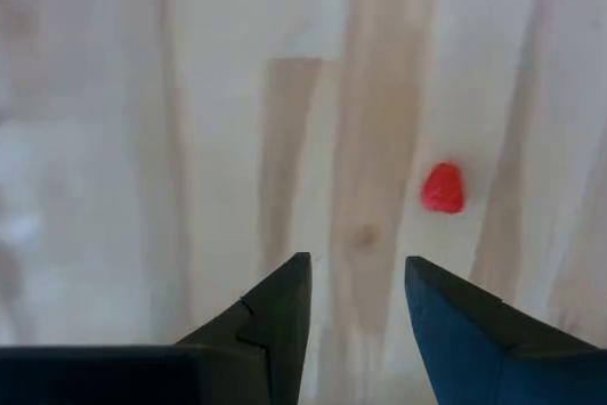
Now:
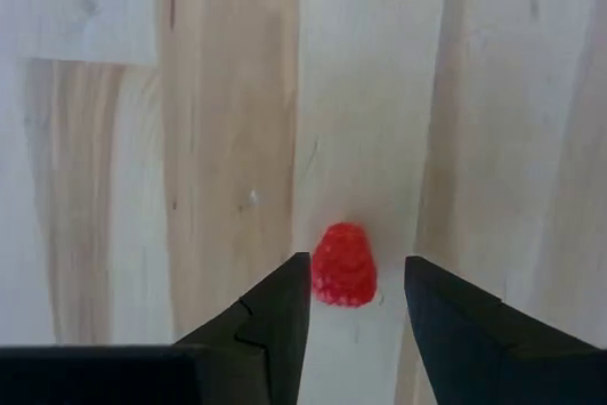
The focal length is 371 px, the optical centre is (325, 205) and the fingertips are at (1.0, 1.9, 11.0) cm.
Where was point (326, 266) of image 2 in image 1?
[433, 188]
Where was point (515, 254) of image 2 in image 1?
[564, 195]
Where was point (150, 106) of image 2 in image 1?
[332, 89]
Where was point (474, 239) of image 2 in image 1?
[533, 183]
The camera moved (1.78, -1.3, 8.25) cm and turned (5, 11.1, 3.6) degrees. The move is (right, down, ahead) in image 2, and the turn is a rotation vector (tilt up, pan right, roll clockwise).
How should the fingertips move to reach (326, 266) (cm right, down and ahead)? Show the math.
In image 1: (433, 188)
Lens distortion: small
With the camera's turn undone = (433, 188) rotated by (-5, -11.1, -3.6) degrees = (358, 216)
Disparity in y = 216 - 266 = -50 px
Pixels from centre = 216 - 205 = 11 px
Depth = (focal length * move down - pixels from centre * move ahead) / disparity = (371 * (-1.3) - 11 * 8.25) / (-50) = (-482.3 - 90.75) / (-50) = -573.05 / (-50) = 11.5 cm
Right of the camera = (x - centre x) * depth / focal length = (326 - 325) * 11.5 / 371 = 0.0 cm
Down from the camera = (y - centre y) * depth / focal length = (266 - 205) * 11.5 / 371 = 1.9 cm
From the fingertips = (right, down, depth) - fingertips = (0.0, 1.9, 11.5) - (1.0, 1.9, 11.0) = (-1.0, 0.0, 0.5) cm
If I closed now, would that point be between the fingertips? maybe
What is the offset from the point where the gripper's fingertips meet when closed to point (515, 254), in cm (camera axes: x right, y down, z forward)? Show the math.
In image 1: (564, 195)
Lens distortion: small
With the camera's turn undone = (564, 195) rotated by (-5, -11.1, -3.6) degrees = (473, 215)
Disparity in x = 473 - 515 = -42 px
Pixels from centre = 473 - 325 = 148 px
Depth = (focal length * move right - pixels from centre * move ahead) / disparity = (371 * 1.78 - 148 * 8.25) / (-42) = (660.38 - 1221) / (-42) = -560.62 / (-42) = 13.3 cm
Right of the camera = (x - centre x) * depth / focal length = (515 - 325) * 13.3 / 371 = 6.8 cm
Down from the camera = (y - centre y) * depth / focal length = (254 - 205) * 13.3 / 371 = 1.8 cm
From the fingertips = (right, down, depth) - fingertips = (6.8, 1.8, 13.3) - (1.0, 1.9, 11.0) = (5.8, -0.1, 2.3) cm
If I closed now, would that point be between the fingertips? no
